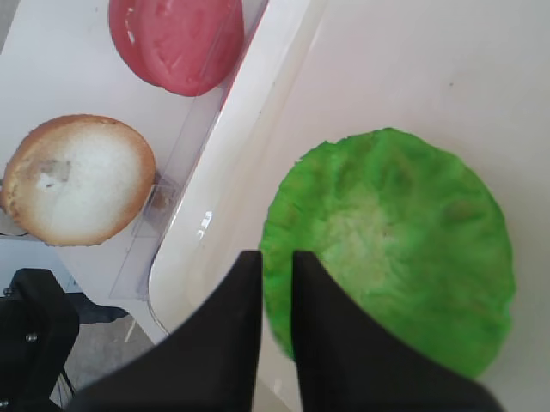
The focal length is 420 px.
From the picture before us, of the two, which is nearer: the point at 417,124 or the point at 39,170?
the point at 417,124

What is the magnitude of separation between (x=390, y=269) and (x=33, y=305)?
346mm

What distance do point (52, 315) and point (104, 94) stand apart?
0.668 ft

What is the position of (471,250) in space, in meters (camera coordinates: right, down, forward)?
(0.071, 0.021, 0.155)

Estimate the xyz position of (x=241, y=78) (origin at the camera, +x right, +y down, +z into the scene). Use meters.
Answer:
(-0.023, -0.071, 0.262)

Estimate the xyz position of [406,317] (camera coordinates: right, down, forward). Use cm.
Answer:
(4.9, 4.7, 16.0)

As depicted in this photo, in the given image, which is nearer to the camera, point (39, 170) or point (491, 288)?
point (491, 288)

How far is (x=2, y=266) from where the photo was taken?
2.626 ft

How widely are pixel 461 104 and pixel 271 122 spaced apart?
114 millimetres

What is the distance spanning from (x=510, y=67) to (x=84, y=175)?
24.8 centimetres

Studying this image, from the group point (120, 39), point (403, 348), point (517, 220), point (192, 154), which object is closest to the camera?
point (403, 348)

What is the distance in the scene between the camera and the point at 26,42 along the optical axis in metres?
0.52

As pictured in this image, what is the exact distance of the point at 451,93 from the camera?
20.3 centimetres

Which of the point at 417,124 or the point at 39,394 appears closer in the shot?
the point at 417,124

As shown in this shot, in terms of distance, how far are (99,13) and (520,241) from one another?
426 millimetres

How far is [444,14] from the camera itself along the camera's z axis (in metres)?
0.21

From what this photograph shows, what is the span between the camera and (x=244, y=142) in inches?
10.87

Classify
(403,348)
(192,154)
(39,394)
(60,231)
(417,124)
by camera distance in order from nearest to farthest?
(403,348) → (417,124) → (60,231) → (192,154) → (39,394)

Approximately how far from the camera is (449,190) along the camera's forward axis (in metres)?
0.16

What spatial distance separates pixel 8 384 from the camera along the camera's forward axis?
36.0 cm

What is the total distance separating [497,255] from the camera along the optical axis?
152 millimetres

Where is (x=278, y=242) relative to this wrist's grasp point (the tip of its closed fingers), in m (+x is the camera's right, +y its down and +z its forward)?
(0.001, -0.003, 0.064)

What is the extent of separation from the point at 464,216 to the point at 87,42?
1.353 ft

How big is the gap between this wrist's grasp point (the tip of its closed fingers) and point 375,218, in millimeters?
66

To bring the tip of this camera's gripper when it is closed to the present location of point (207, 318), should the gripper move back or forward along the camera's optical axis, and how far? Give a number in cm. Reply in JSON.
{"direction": "back", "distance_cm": 4.1}

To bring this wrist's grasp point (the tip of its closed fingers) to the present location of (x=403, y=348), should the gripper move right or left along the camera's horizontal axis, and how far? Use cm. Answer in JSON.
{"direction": "right", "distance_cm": 2.2}

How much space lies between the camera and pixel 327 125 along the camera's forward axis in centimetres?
24.2
